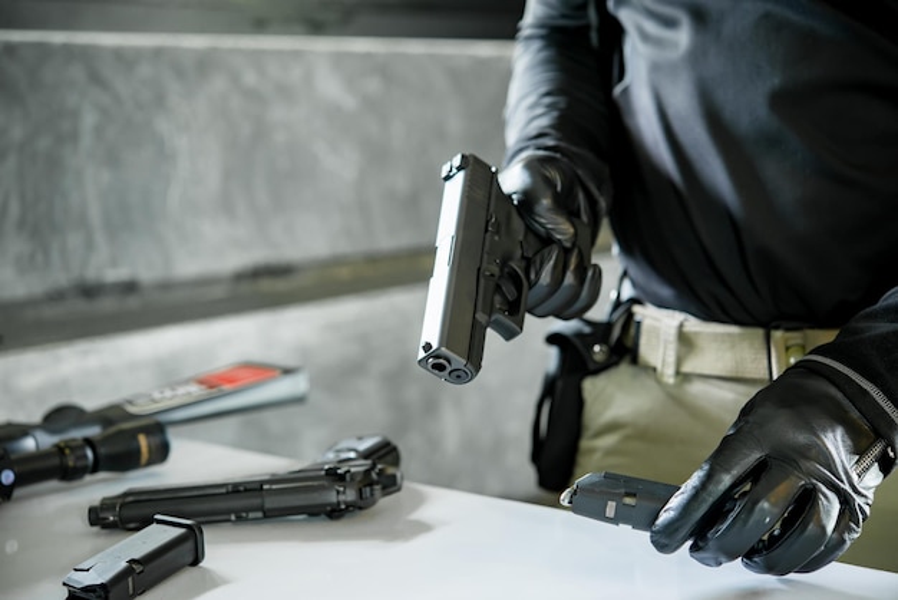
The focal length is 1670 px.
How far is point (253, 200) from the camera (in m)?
2.218
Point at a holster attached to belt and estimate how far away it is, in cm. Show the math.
Location: (565, 391)
Edges: (540, 485), (621, 303)
Size in the image = √((621 − 540)² + (485 − 303)²) = 199 px
Actual size ≈ 20.0 cm
Depth = focal length × actual size / size in the image = 1670 × 20.0 / 199 = 167.8 cm
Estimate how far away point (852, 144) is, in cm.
146.3
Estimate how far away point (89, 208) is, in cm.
197.5
